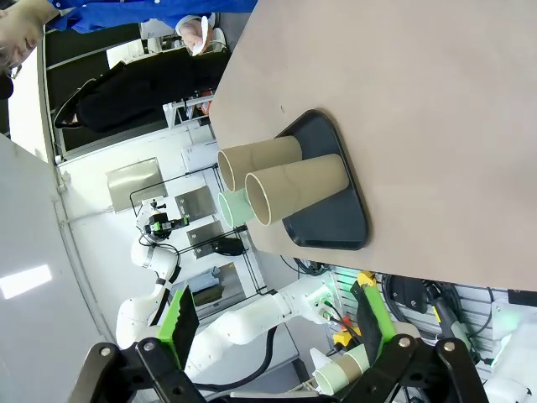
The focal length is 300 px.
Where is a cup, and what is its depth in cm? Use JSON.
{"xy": [280, 191], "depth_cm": 43.6}
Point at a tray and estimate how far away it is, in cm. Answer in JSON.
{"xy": [334, 222], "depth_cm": 58.4}
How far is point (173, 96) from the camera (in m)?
2.275
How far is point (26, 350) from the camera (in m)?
1.730
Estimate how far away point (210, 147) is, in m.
4.254
